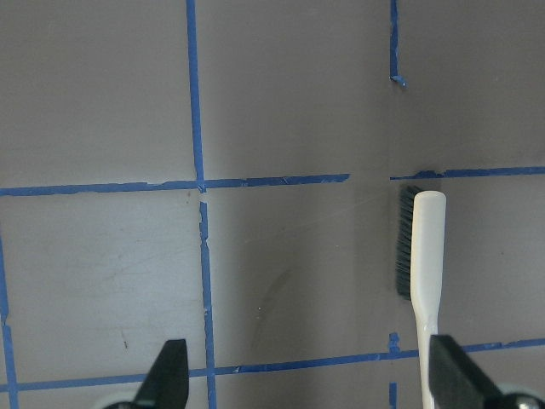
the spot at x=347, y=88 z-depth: 485 mm
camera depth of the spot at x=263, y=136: 482 mm
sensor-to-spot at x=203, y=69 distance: 467 mm
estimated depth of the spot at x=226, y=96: 473 mm
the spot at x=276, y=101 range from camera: 479 mm
